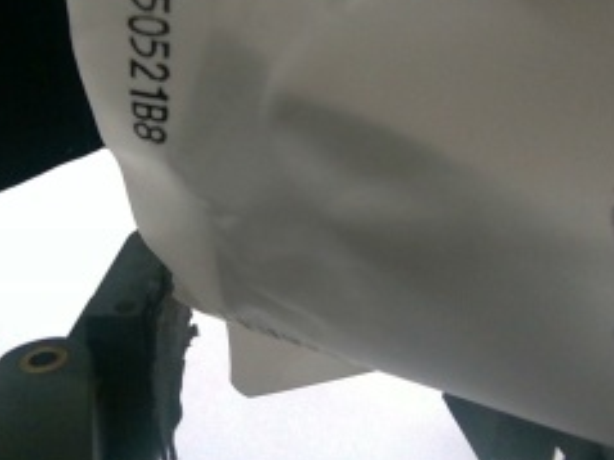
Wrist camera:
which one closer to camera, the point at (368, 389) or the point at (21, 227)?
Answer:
The point at (368, 389).
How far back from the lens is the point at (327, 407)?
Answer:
25.8 cm.
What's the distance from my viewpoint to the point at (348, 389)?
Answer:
27.0 cm.
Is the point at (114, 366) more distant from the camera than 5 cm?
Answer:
Yes.
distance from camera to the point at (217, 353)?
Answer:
28.2 cm.
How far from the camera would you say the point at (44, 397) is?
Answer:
6.1 cm.
